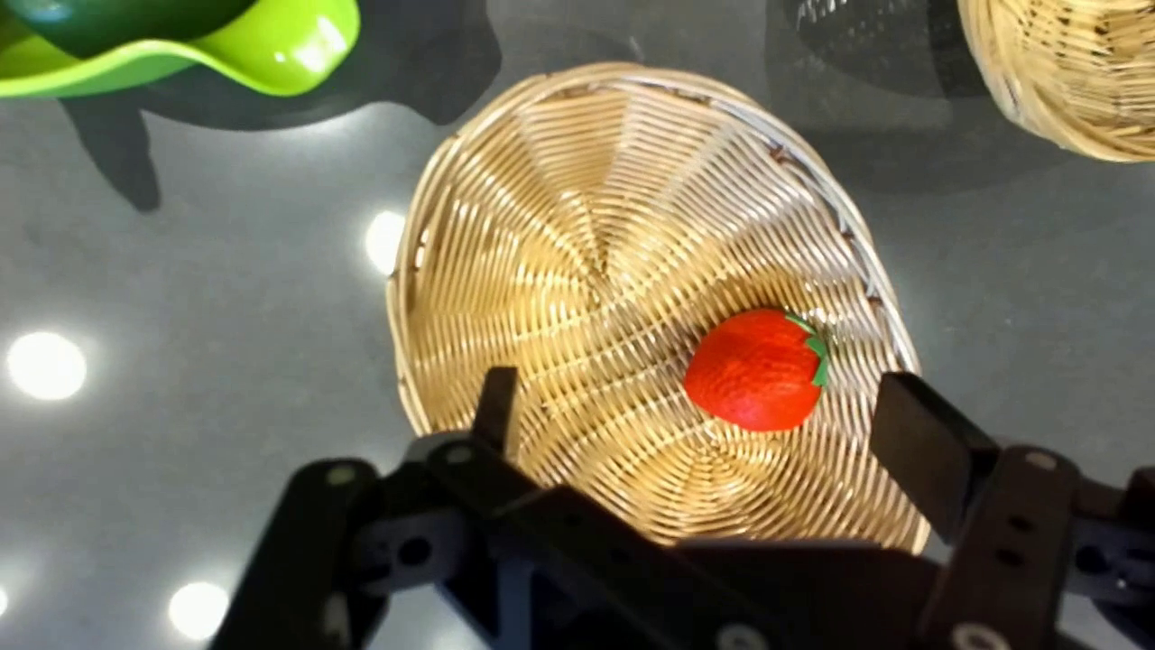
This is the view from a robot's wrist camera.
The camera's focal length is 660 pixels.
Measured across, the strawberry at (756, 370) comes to 2 inches.
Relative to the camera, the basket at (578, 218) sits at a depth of 10 inches.
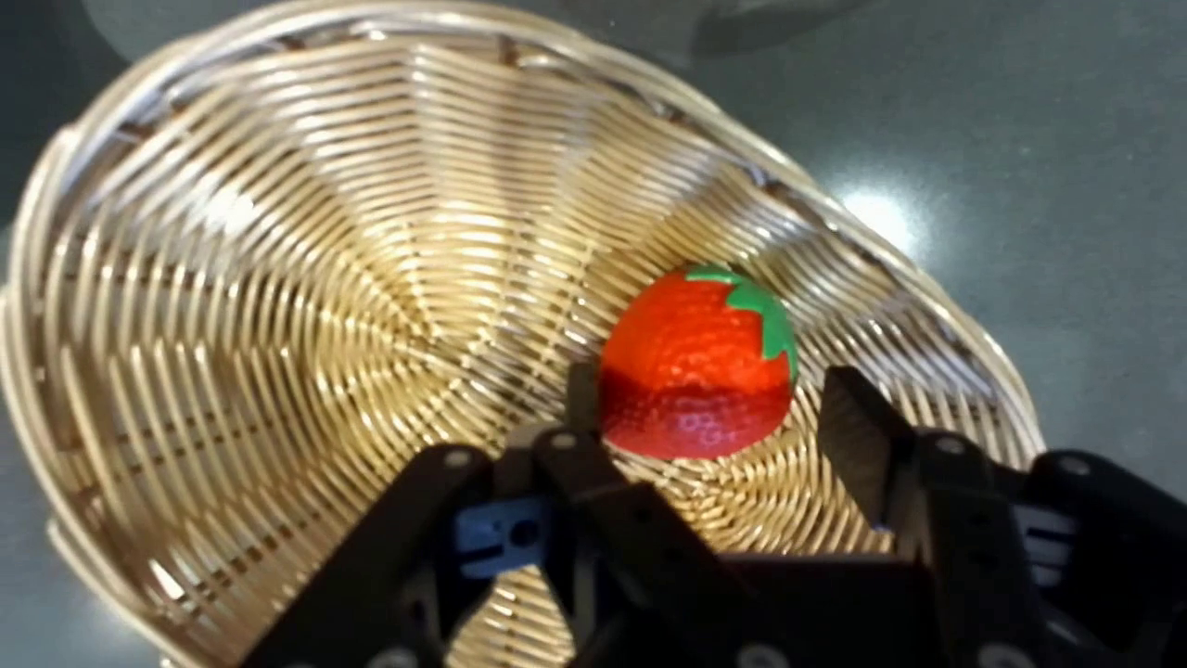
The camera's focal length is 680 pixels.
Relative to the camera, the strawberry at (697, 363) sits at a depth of 6 inches.
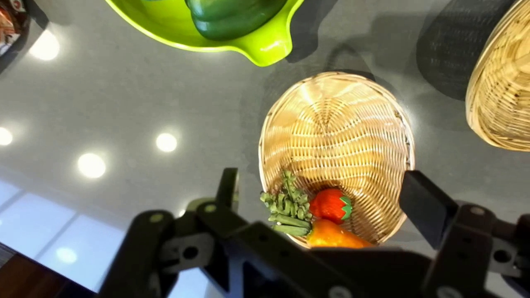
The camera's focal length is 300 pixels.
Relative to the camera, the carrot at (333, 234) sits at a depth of 13 inches.
